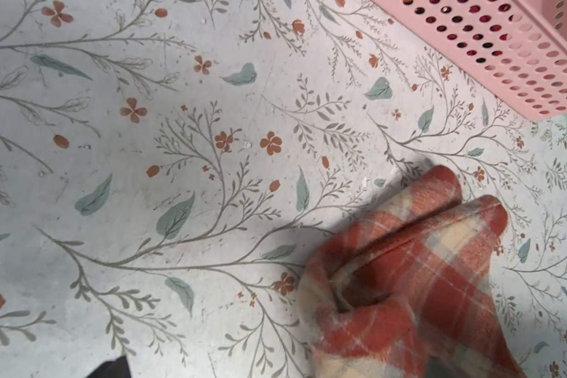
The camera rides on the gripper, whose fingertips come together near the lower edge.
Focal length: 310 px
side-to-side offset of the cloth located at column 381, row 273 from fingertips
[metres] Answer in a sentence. Laterally, the cloth located at column 381, row 273 lies away from the gripper tips by 0.083 metres to the right.
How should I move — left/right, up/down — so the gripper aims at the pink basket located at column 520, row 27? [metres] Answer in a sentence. Pointing the fingers straight at the pink basket calls for a shift of 0.210 metres to the right and 0.089 metres up.
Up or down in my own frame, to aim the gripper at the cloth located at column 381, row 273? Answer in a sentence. For pointing at the cloth located at column 381, row 273, the required vertical shift in the gripper's frame is down.
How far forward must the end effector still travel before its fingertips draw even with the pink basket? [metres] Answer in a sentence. In the gripper's forward direction, the gap from the tips to the pink basket measures 0.235 metres.
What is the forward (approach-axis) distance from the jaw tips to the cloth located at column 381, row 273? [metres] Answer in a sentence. The approach-axis offset between the TCP and the cloth located at column 381, row 273 is 0.128 metres.
